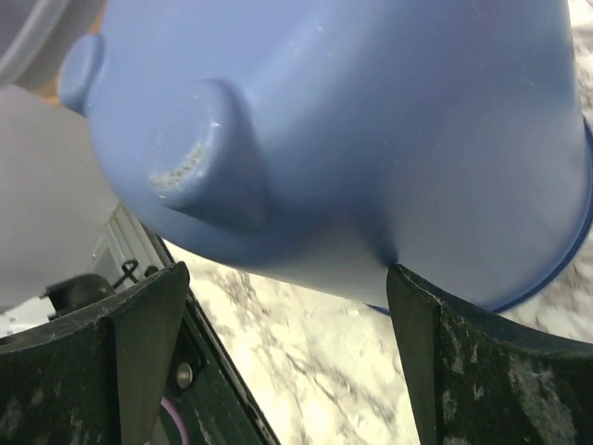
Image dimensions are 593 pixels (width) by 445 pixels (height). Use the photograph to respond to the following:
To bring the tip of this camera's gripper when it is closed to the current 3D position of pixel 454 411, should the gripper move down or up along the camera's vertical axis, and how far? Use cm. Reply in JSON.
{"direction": "down", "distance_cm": 2.3}

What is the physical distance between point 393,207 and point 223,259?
0.194 feet

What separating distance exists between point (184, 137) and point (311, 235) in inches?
1.84

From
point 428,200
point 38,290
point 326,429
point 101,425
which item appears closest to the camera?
point 101,425

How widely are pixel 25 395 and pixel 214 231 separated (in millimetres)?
60

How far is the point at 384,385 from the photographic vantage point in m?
0.32

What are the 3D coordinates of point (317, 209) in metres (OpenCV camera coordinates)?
(0.005, -0.004, 0.106)

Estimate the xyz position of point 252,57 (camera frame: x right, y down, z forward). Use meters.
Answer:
(-0.012, -0.043, 0.093)

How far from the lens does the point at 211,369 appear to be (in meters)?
0.45

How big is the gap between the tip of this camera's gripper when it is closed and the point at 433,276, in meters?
0.07

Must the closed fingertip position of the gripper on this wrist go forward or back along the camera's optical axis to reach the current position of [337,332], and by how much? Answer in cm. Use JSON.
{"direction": "forward", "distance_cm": 21.0}

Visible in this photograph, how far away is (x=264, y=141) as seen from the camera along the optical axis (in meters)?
0.09

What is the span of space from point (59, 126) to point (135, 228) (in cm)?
19.6

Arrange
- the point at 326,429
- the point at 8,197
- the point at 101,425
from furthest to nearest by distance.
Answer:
the point at 8,197
the point at 326,429
the point at 101,425

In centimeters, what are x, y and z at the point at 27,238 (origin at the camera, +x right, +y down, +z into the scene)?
(-47.5, 2.4, 62.7)

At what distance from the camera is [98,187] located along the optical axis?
0.65m

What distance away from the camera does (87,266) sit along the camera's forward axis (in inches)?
28.13

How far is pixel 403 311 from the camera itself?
4.80 inches

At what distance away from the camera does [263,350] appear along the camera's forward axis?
0.41 meters

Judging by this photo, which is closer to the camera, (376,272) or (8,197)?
(376,272)

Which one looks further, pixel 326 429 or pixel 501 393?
pixel 326 429

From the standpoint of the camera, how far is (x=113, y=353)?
0.301 ft

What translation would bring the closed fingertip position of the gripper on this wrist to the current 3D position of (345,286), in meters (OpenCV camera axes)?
(0.026, 0.007, 0.009)

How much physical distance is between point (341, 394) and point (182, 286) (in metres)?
0.25

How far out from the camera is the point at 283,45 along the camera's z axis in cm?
8.8

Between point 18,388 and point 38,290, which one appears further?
point 38,290
